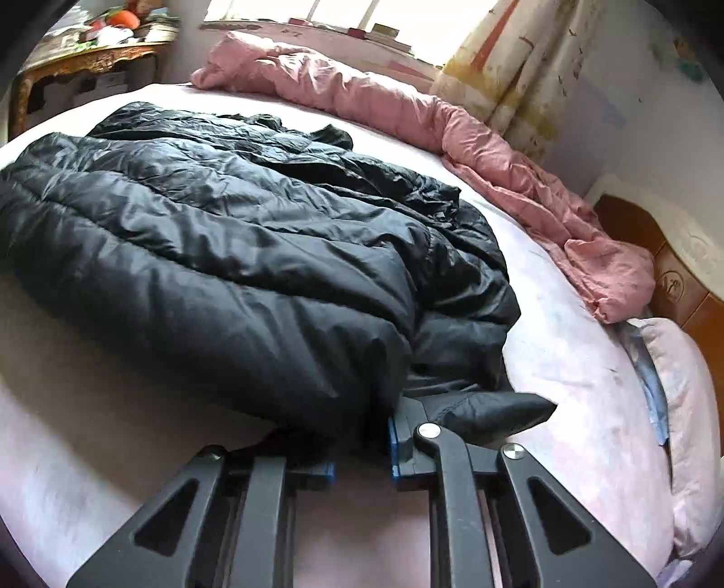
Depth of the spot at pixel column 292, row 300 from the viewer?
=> 0.078 meters
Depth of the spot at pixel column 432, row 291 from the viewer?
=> 0.150 meters
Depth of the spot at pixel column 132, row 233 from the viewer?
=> 0.063 meters
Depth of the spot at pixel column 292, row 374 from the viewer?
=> 0.070 meters
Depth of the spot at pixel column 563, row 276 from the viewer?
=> 0.523 meters
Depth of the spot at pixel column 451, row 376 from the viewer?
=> 0.137 meters
